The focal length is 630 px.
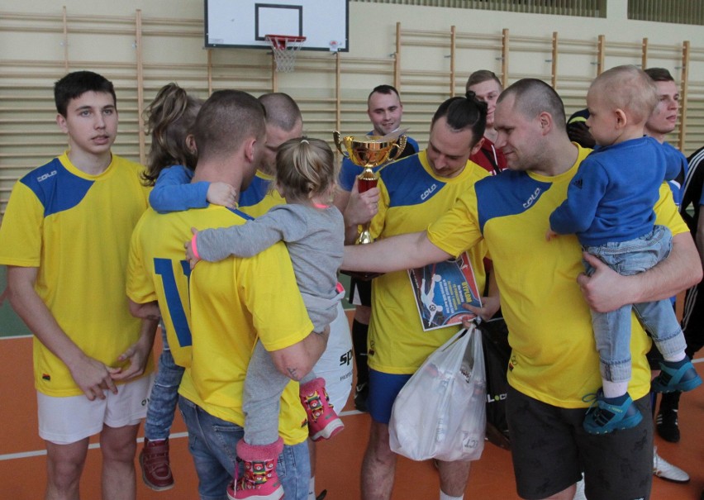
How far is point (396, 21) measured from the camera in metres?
10.2

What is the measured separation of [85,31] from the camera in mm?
8789

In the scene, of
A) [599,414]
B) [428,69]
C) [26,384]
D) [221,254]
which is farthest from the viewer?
[428,69]

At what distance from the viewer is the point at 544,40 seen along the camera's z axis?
1094 centimetres

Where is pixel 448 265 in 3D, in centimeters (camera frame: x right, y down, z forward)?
(39, 6, 253)

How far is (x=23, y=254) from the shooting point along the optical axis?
209 centimetres

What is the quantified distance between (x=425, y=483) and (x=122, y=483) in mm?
1487

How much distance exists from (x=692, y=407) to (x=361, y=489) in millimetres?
2489

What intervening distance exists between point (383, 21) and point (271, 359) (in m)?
9.40

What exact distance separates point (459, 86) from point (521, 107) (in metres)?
9.15

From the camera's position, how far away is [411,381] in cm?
235

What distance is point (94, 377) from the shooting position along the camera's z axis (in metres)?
2.17

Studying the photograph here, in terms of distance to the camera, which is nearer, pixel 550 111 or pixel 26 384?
pixel 550 111

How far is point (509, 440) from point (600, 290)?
2.45 ft

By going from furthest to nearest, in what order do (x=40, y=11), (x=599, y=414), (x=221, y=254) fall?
1. (x=40, y=11)
2. (x=599, y=414)
3. (x=221, y=254)

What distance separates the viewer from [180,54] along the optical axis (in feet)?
30.5

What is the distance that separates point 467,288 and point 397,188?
502 mm

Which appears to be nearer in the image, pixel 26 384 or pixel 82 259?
pixel 82 259

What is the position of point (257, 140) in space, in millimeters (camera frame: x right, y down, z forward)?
(-267, -308, 1771)

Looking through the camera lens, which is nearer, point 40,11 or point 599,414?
point 599,414

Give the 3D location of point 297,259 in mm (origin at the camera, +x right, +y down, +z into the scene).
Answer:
(-143, 26, 1635)

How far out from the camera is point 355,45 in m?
10.0

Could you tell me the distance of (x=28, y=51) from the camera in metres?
8.72
